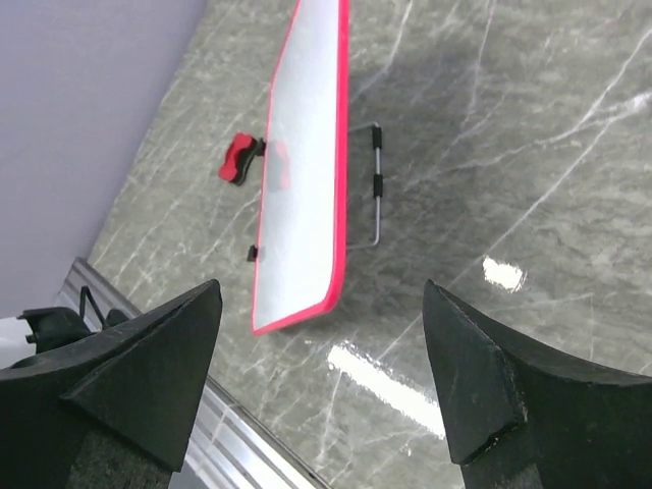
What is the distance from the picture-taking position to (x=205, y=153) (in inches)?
25.17

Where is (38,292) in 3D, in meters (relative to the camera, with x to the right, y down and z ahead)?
(-0.550, 0.094, 0.736)

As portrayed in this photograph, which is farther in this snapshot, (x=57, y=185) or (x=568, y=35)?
(x=57, y=185)

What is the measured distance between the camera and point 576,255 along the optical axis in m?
0.329

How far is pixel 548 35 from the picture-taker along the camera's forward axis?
15.38 inches

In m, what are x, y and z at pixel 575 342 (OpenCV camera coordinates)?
(0.191, 0.079, 0.314)

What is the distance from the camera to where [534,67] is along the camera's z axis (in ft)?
1.279

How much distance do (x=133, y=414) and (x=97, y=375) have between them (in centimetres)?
1.8

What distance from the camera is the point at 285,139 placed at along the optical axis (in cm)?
40.0

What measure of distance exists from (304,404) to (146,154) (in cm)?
55.5

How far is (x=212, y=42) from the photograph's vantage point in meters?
0.717

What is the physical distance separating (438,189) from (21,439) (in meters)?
0.392

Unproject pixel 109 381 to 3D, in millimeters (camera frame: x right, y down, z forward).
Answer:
(-44, 27, 77)

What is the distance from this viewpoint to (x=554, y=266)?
33.5 centimetres

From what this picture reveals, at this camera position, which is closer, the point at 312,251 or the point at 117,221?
the point at 312,251

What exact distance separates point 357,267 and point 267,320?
0.117 metres

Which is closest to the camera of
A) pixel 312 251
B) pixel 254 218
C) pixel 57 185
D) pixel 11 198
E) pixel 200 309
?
pixel 200 309

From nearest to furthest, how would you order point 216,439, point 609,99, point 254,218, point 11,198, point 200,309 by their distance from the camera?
point 200,309 → point 609,99 → point 216,439 → point 254,218 → point 11,198

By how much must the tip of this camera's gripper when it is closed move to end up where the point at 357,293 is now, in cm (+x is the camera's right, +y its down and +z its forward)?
(3.0, 3.6, 27.8)

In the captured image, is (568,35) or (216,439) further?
(216,439)

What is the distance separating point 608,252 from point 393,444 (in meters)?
0.248

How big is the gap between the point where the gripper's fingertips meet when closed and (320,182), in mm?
125

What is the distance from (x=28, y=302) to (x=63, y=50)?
0.448 meters

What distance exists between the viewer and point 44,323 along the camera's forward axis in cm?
47.5

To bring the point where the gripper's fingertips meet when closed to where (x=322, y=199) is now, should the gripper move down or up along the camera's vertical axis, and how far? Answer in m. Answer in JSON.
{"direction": "up", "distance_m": 0.045}

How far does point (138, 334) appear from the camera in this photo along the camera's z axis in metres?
0.093

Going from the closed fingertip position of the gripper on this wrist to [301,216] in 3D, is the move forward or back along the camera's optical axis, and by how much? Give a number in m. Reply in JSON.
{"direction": "forward", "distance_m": 0.152}
